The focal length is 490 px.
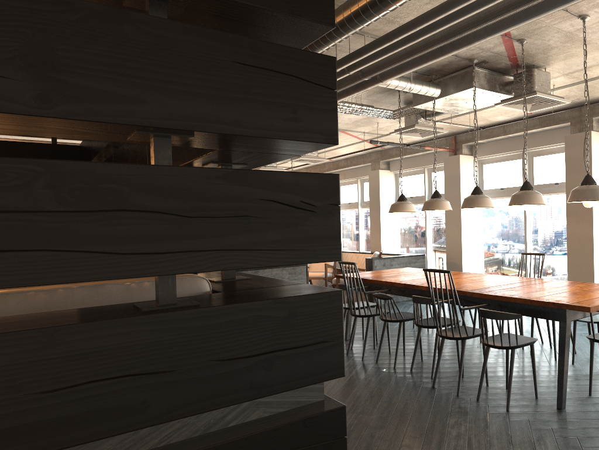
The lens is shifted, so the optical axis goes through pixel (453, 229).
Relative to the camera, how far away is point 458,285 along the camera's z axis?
4.81m

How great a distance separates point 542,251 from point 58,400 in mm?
7632

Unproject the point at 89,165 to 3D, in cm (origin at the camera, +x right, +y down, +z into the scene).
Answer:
(-88, -16, 117)

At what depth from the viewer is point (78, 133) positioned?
4.30 ft

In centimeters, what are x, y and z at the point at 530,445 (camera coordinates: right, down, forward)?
(49, 135, 307)

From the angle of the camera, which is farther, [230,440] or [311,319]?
[311,319]

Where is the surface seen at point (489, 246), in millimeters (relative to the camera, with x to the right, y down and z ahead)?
(680, 326, 9306)

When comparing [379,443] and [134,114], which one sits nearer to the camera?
[134,114]

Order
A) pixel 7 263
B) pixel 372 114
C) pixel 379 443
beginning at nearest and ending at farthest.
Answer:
pixel 7 263 → pixel 379 443 → pixel 372 114

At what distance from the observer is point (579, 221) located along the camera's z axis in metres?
7.16

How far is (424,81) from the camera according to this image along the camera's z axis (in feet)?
17.5

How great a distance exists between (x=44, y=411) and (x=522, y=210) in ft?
25.9

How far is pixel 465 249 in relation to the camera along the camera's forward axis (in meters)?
9.15

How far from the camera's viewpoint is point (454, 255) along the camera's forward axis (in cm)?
924

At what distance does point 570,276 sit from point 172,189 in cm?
656

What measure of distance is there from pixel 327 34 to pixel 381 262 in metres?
5.42

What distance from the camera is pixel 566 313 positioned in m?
3.65

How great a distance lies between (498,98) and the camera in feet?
18.8

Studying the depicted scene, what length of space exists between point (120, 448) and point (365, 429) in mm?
2285

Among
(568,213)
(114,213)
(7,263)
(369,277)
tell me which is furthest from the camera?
(568,213)

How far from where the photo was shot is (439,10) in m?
3.05

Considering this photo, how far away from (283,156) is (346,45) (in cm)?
310

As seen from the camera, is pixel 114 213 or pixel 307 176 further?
pixel 307 176
